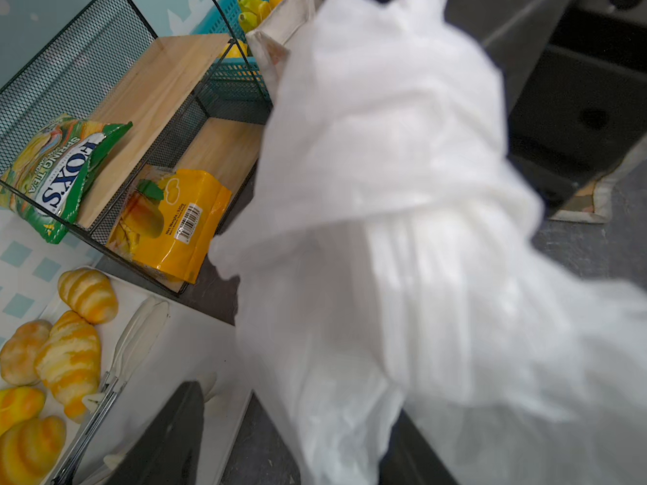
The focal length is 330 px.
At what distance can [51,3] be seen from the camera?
382 millimetres

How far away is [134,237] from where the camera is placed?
1.301 feet

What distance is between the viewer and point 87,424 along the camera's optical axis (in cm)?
34.9

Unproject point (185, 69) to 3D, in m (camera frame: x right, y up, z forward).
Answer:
(-0.175, 0.205, 0.378)

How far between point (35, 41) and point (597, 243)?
0.701 m

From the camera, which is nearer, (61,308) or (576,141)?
(576,141)

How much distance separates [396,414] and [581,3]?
9.7 cm

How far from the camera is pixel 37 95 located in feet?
1.304

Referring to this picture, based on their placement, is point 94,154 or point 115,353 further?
point 115,353

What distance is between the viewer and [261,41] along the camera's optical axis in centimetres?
25.3

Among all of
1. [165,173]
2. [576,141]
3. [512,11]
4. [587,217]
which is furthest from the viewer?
[165,173]

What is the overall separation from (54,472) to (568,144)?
1.626ft

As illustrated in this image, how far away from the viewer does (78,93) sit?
44.2 cm

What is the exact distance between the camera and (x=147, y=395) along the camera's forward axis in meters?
0.371

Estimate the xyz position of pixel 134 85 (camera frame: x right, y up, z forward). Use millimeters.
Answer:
(-258, 201, 399)

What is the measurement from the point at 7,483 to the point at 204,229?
12.99 inches

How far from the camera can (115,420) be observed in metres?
0.366

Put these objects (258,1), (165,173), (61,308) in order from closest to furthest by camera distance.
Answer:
(165,173)
(61,308)
(258,1)

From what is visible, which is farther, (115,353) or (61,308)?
(61,308)

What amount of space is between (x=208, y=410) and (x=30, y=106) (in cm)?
45.1

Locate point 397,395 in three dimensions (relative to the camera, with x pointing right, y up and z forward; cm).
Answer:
(1.4, -2.9, 7.2)

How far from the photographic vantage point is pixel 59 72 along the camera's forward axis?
41.3 centimetres

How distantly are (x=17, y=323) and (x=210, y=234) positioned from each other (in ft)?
1.135
